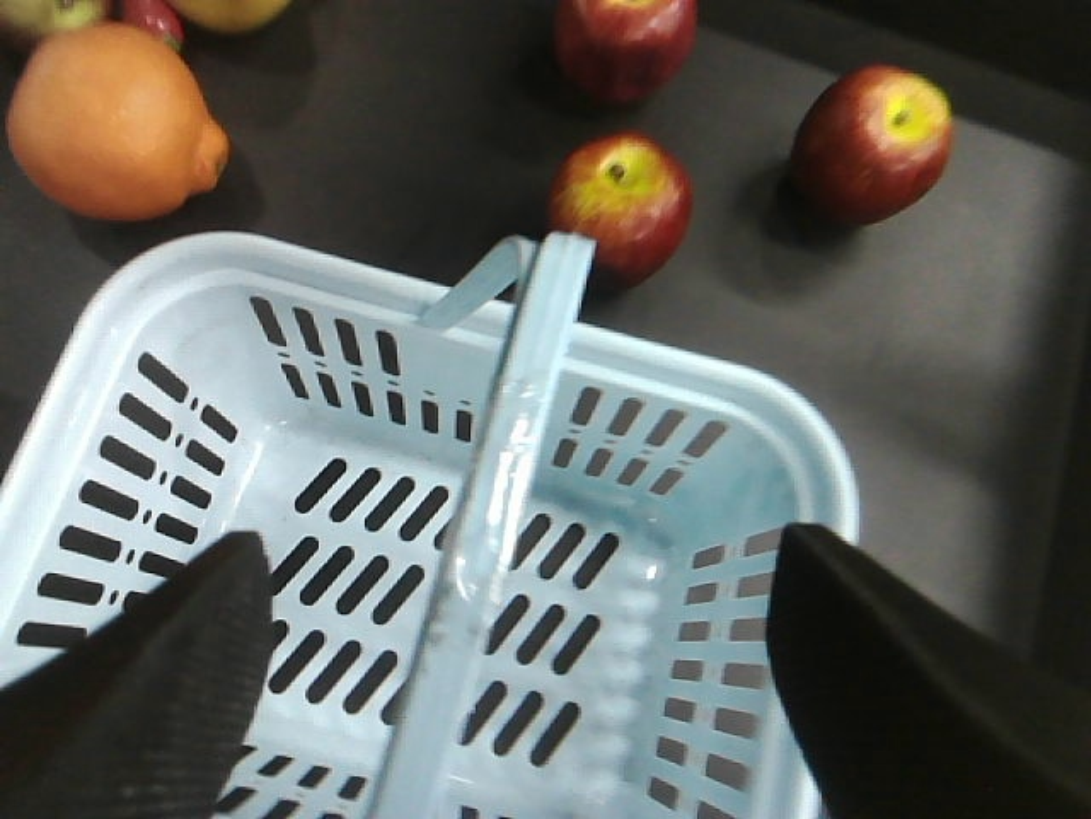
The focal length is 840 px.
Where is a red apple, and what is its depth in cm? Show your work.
Position in the image: (873, 137)
Opposite edges: (822, 93), (923, 194)
Span in pixels = sqrt((923 - 822)^2 + (194 - 93)^2) = 143 px
Physical span ≈ 7.4 cm
Distance from the camera = focal length * physical span / span in pixels = 840 * 7.4 / 143 = 43.5 cm
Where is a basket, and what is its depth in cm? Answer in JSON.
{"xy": [248, 383], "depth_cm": 36.9}
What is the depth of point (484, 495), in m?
0.151
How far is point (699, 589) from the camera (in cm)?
37.2
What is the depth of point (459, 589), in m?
0.144
